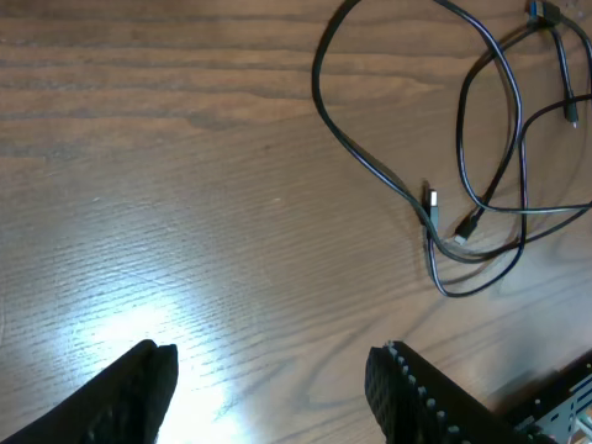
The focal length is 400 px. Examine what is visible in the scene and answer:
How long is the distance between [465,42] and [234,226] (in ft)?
0.78

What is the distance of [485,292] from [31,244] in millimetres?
398

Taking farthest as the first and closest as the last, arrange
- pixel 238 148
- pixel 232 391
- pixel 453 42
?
pixel 453 42, pixel 232 391, pixel 238 148

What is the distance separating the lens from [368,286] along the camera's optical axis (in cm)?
33.5

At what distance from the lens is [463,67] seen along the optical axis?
33.1 cm

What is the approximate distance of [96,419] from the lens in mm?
62

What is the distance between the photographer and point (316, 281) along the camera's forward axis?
12.09 inches

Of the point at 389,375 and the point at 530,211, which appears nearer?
the point at 389,375

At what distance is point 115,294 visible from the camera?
0.772ft

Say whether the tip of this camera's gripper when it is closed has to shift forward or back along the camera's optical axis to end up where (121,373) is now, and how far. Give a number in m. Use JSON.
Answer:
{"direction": "back", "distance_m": 0.020}

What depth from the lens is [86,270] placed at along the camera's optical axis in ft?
0.73

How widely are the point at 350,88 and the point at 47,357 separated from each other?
25.8cm

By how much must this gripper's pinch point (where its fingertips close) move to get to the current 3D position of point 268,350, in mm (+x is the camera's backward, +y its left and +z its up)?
(-205, 15, -63)

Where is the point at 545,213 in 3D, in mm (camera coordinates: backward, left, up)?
(-436, -263, 8)

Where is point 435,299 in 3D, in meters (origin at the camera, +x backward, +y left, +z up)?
(-0.380, -0.130, -0.072)

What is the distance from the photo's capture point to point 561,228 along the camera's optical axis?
1.504 ft

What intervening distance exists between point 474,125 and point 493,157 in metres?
0.04

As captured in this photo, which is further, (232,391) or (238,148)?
(232,391)

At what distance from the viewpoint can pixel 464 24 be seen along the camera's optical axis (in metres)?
0.32

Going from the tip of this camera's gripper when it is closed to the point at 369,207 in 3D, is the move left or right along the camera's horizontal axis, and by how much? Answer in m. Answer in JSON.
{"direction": "right", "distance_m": 0.063}

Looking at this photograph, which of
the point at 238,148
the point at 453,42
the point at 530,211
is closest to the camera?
the point at 238,148

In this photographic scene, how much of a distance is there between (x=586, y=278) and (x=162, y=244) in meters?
0.52

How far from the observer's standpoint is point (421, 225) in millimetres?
349

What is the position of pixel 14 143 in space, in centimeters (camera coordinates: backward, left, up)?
(-19.3, 14.3, 4.0)

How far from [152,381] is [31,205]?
0.16m

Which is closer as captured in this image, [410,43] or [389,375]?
[389,375]

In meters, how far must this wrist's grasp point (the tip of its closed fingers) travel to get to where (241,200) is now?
0.18
